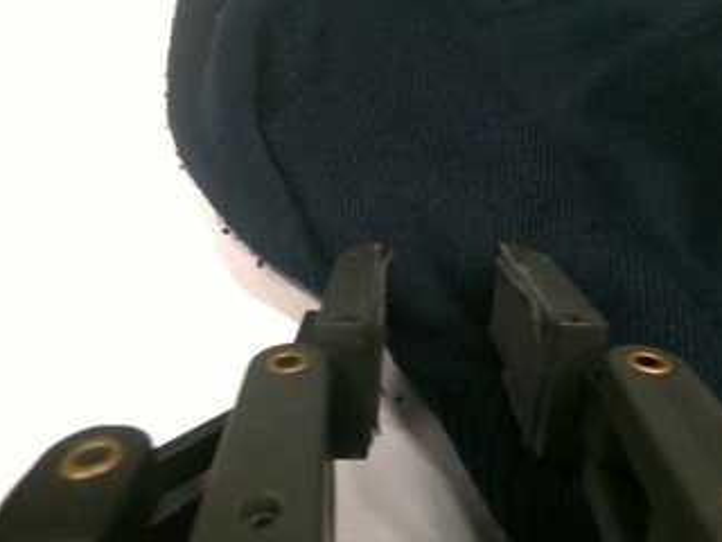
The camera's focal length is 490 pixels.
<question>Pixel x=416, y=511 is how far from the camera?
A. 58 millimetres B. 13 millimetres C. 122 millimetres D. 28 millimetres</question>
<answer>C.</answer>
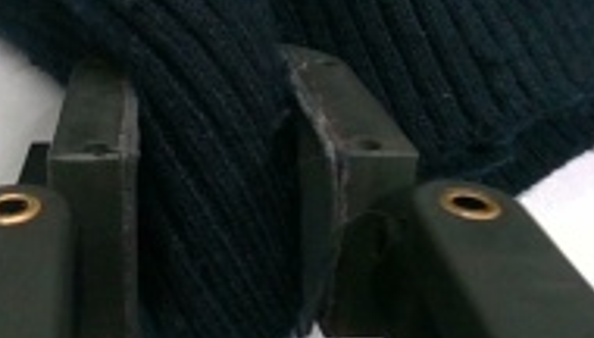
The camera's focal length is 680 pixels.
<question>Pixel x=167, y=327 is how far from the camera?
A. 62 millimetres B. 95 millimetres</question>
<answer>B.</answer>
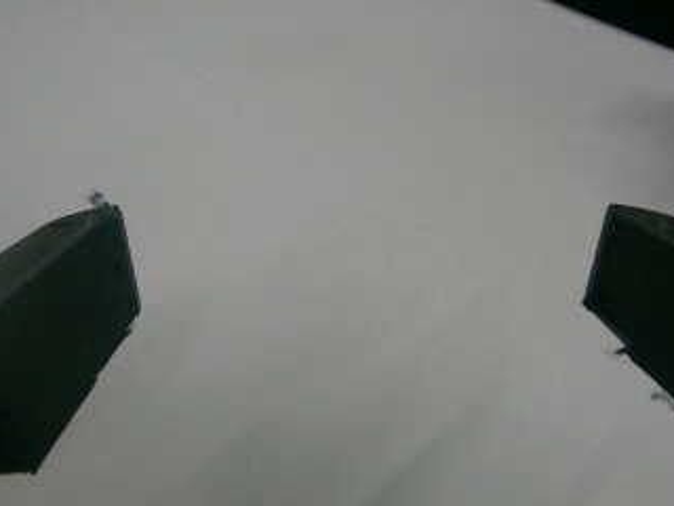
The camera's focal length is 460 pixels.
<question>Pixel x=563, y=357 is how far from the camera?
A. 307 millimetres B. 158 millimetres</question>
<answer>B.</answer>
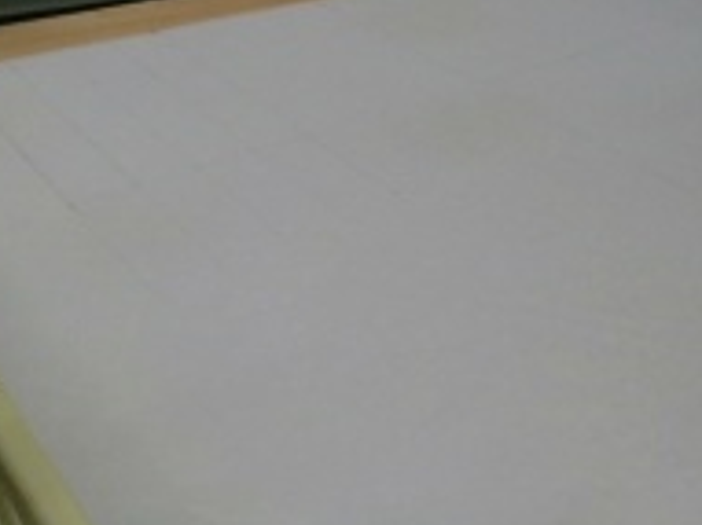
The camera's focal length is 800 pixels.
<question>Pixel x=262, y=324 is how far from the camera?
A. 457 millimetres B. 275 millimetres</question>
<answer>B.</answer>
